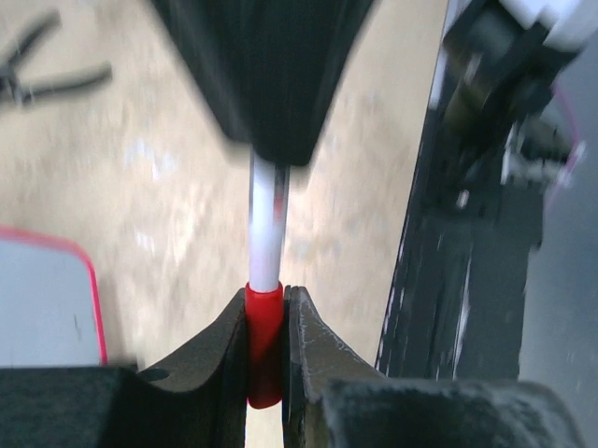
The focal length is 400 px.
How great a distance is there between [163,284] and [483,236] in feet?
0.96

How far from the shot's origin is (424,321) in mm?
341

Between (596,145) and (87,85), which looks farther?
(87,85)

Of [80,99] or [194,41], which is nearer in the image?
[194,41]

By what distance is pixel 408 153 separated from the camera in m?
0.41

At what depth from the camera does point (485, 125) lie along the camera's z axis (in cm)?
35.3

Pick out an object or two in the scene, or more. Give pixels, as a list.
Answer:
- red cap (264, 341)

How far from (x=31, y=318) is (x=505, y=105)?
382 mm

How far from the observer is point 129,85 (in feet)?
1.47

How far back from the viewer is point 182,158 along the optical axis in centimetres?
40.9

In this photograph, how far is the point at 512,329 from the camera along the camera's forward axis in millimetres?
334

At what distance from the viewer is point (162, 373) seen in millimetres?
69

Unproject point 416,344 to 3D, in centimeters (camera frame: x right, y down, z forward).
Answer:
(9.8, 10.1, 33.3)

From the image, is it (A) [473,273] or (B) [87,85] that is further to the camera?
(B) [87,85]

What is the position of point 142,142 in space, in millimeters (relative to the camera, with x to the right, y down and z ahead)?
(-163, -85, 417)

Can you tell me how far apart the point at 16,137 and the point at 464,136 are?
0.46 meters

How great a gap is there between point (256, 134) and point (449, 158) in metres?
0.35

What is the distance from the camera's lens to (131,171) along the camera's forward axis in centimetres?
40.3
